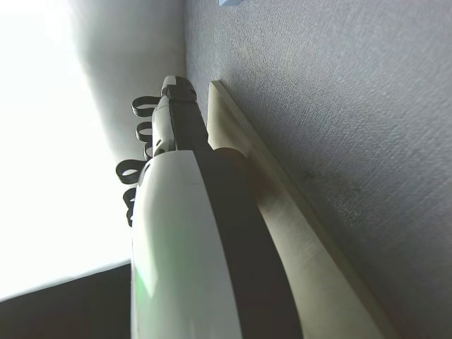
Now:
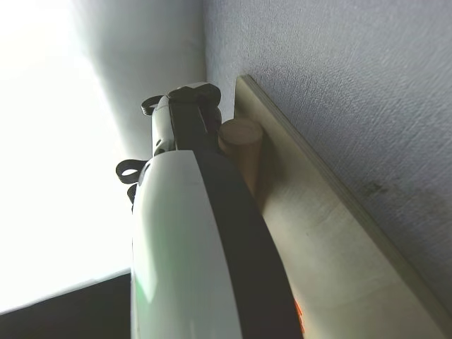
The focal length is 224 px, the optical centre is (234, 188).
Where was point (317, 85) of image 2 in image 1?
[267, 92]
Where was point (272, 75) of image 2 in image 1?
[237, 82]
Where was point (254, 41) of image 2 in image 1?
[224, 52]
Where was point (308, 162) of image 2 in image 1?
[261, 156]
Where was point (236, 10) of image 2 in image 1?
[210, 25]
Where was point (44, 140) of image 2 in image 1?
[29, 131]
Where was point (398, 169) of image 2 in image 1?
[319, 158]
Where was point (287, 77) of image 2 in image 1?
[247, 84]
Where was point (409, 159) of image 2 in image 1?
[325, 150]
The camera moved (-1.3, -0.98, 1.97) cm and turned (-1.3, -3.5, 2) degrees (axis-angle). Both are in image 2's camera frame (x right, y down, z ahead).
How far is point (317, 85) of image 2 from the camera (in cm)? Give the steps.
Same point in image 1: (267, 92)
Lens distortion: small
With the camera's turn undone = (267, 92) rotated by (1.3, 3.5, -2) degrees = (278, 84)
Parallax in x = 278 - 317 = -39 px
Pixels from centre = 278 - 234 = 44 px
Depth = (focal length * move right - pixels from centre * move ahead) / parallax = (224 * (-1.3) - 44 * 1.97) / (-39) = (-291.2 - 86.68) / (-39) = -377.88 / (-39) = 9.7 cm
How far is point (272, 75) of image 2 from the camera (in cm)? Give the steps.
Same point in image 1: (237, 82)
Lens distortion: small
With the camera's turn undone = (237, 82) rotated by (1.3, 3.5, -2) degrees = (247, 75)
Parallax in x = 247 - 272 = -25 px
Pixels from centre = 247 - 234 = 13 px
Depth = (focal length * move right - pixels from centre * move ahead) / parallax = (224 * (-1.3) - 13 * 1.97) / (-25) = (-291.2 - 25.61) / (-25) = -316.81 / (-25) = 12.7 cm
